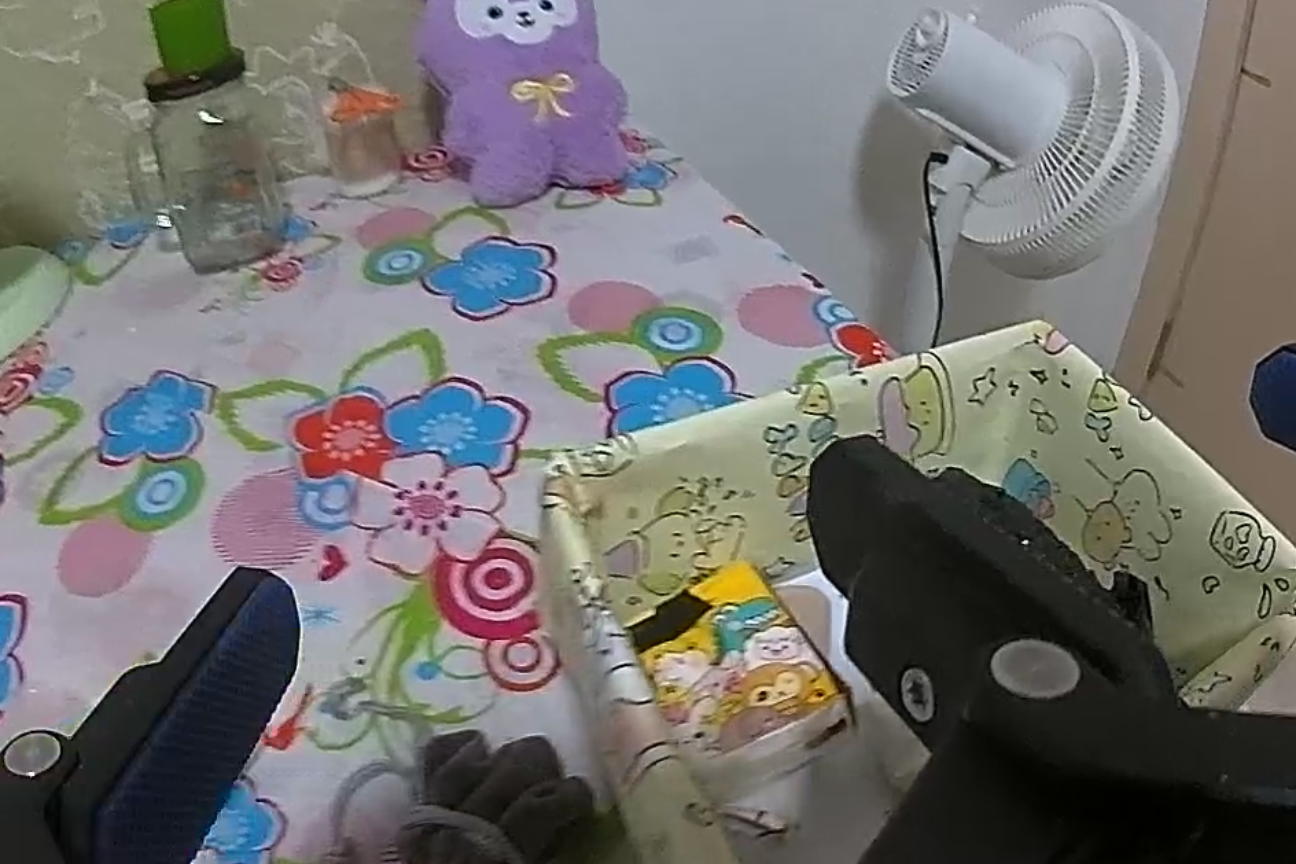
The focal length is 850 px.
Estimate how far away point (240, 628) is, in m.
0.092
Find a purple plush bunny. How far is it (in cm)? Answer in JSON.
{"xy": [508, 22], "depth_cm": 56.8}
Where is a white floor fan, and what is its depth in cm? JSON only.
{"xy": [1057, 116], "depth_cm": 69.3}
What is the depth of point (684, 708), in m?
0.229
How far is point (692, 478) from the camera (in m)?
0.255
